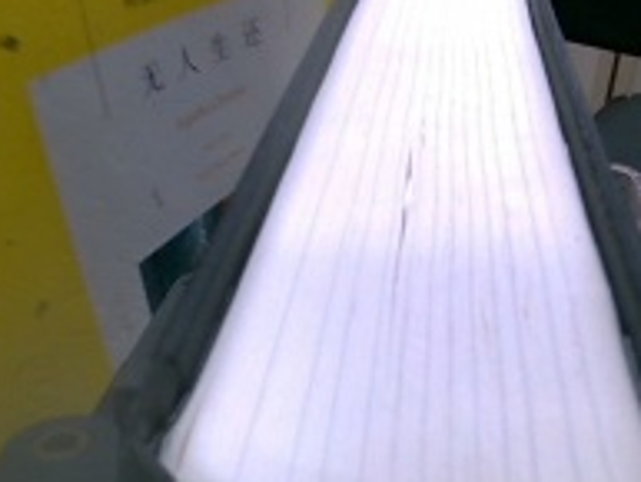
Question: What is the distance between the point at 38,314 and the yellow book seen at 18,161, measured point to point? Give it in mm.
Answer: 29

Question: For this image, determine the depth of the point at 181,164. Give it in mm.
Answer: 169

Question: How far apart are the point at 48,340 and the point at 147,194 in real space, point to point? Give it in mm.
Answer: 39

